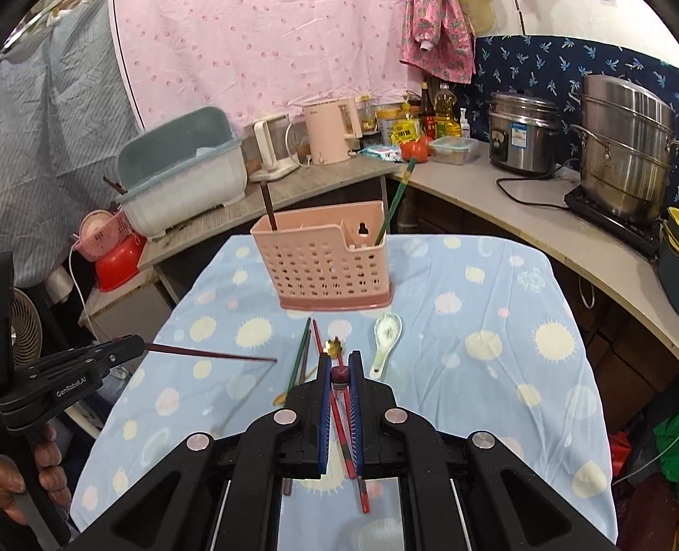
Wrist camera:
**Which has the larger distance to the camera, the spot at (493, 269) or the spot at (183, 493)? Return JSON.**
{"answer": "spot at (493, 269)"}

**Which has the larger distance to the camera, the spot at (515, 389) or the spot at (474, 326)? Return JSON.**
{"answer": "spot at (474, 326)"}

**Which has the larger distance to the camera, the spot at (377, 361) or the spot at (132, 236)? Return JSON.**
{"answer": "spot at (132, 236)"}

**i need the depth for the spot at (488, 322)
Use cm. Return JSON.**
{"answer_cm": 35.1}

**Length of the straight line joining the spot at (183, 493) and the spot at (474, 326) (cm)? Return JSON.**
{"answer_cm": 38.1}

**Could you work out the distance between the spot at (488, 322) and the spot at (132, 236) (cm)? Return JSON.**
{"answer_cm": 101.0}

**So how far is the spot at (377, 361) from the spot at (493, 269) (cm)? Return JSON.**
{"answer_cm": 25.7}

